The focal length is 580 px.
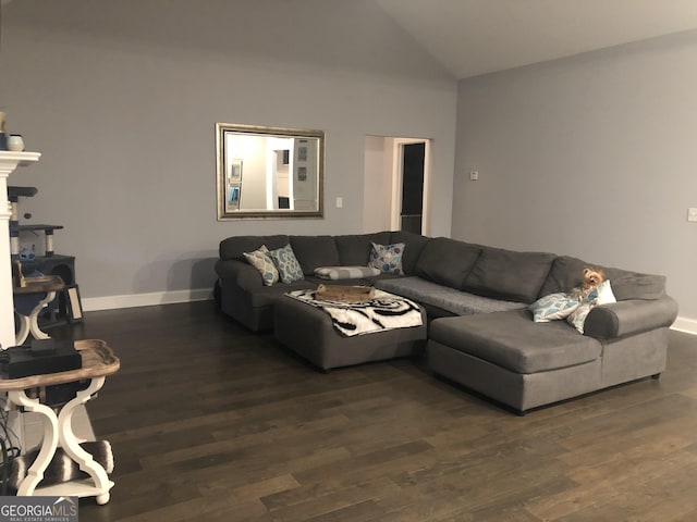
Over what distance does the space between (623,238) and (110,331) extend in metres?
5.04

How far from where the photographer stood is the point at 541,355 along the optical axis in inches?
133

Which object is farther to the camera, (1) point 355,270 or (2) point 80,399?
(1) point 355,270

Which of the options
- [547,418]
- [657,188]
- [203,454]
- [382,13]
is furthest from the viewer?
[382,13]

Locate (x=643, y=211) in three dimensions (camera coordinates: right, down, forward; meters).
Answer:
(2.90, -0.49, 5.69)

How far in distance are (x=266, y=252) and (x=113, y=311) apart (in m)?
1.69

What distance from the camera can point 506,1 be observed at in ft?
19.2

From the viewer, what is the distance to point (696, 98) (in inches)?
205

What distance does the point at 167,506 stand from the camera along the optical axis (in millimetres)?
2408

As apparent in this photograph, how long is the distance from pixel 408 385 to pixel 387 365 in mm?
419

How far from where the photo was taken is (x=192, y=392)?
3.69 m

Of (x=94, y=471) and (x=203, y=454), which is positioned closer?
(x=94, y=471)

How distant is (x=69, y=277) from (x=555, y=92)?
18.1ft

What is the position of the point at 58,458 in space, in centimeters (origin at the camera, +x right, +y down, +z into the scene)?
(-134, 91, 267)

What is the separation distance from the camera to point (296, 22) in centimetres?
647

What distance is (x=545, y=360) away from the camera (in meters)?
3.39

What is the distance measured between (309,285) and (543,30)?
3.65 metres

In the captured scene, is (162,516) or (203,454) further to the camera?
(203,454)

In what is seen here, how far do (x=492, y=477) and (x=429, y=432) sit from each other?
53 centimetres

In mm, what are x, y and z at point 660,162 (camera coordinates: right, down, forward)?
(2988, -944, 5523)

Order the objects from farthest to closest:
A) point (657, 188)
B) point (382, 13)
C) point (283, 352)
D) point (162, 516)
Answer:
point (382, 13) > point (657, 188) > point (283, 352) > point (162, 516)

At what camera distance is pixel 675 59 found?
5355 millimetres

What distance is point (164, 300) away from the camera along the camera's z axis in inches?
245
